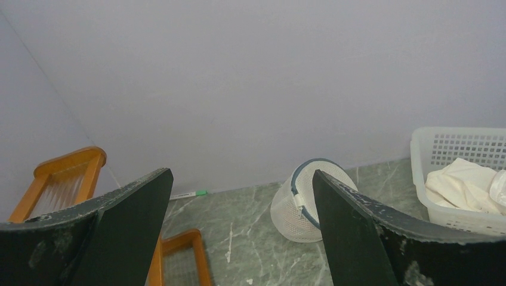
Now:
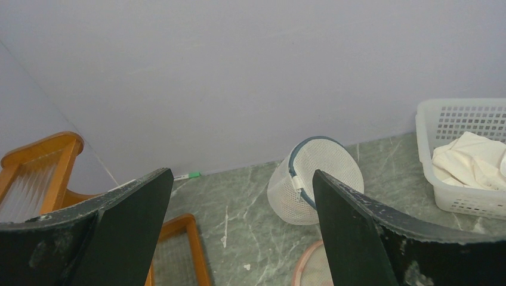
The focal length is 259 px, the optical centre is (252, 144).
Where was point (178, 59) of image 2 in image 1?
[192, 85]
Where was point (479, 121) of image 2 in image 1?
[470, 148]
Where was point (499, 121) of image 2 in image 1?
[489, 149]
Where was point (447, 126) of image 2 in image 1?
[441, 152]
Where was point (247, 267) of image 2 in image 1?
[250, 281]
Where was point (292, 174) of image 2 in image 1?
[294, 193]
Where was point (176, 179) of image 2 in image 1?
[184, 196]
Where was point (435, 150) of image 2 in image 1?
[429, 174]
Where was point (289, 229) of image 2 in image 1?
[290, 246]
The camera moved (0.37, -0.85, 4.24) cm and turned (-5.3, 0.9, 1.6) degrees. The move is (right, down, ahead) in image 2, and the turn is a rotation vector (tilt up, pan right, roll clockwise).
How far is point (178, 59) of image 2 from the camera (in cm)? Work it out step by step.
In image 1: (192, 85)
Lens distortion: small
With the camera's turn undone = (192, 85) rotated by (5.3, -0.9, -1.6) degrees = (184, 61)
Parallax in x = 184 - 178 = 6 px, too small to triangulate
Depth by eye ~ 52.4 cm
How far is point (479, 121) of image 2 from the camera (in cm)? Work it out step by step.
In image 1: (470, 148)
Lens distortion: small
With the camera's turn undone = (470, 148) rotated by (5.3, -0.9, -1.6) degrees = (464, 118)
Parallax in x = 464 - 479 = -15 px
Pixels from centre = 464 - 252 = 212 px
Depth = (focal length * move right - pixels from centre * move ahead) / parallax = (259 * 0.37 - 212 * 4.24) / (-15) = (95.83 - 898.88) / (-15) = -803.05 / (-15) = 53.5 cm
